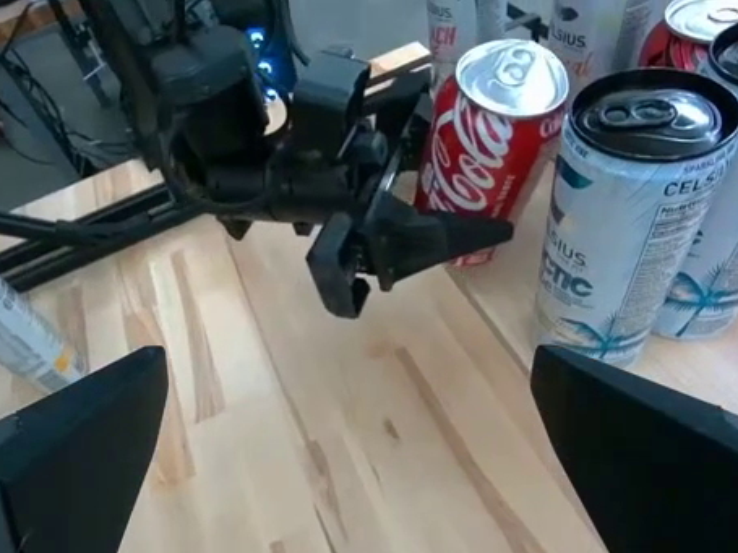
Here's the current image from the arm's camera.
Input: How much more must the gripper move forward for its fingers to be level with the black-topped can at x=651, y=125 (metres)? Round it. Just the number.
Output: 0.10
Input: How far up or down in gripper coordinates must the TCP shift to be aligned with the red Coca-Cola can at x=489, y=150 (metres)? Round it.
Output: 0.03 up
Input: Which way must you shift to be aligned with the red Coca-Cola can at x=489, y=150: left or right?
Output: right
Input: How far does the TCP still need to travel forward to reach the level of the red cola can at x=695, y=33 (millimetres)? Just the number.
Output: 191
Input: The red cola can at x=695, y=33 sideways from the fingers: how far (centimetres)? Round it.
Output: 18 right
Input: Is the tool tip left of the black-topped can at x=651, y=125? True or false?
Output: true
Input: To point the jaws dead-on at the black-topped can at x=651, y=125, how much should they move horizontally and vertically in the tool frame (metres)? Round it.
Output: 0.11 right, 0.04 up
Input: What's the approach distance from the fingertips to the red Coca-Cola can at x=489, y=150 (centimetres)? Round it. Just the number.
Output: 16
